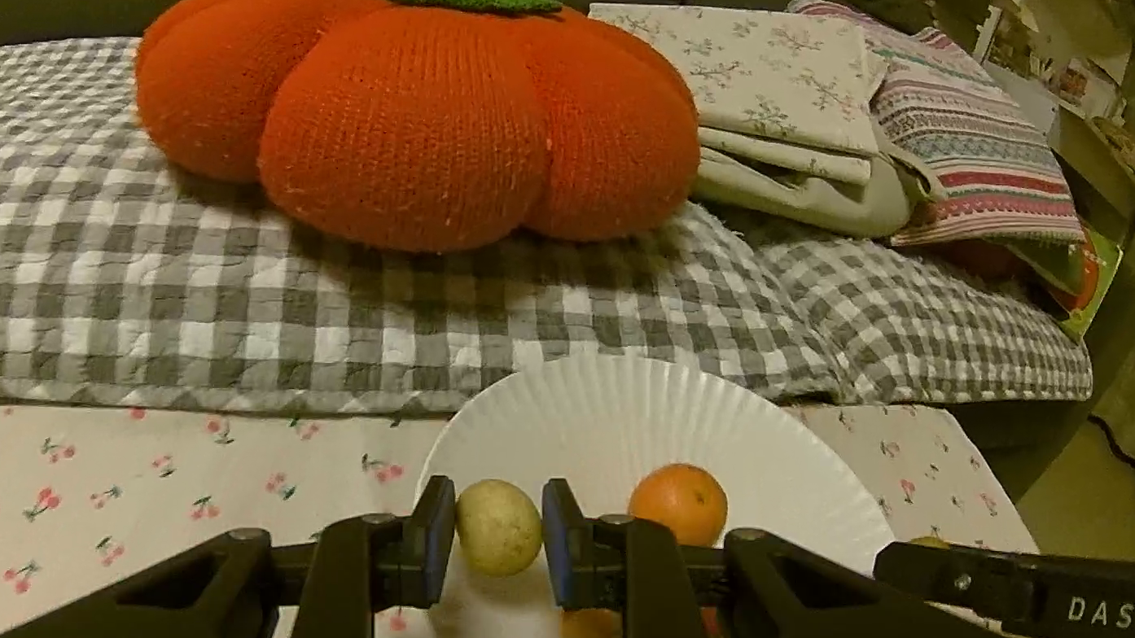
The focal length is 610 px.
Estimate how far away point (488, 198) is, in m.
0.257
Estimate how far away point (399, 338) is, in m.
0.275
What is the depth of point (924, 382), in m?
0.378
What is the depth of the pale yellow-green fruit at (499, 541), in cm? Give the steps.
Actual span ~ 2.6 cm
Edge pixels: (498, 479), (501, 577)
Span in pixels = sqrt((501 - 498)**2 + (577 - 479)**2) = 98 px
Distance = focal length * actual span / span in pixels = 610 * 2.6 / 98 = 16.2 cm
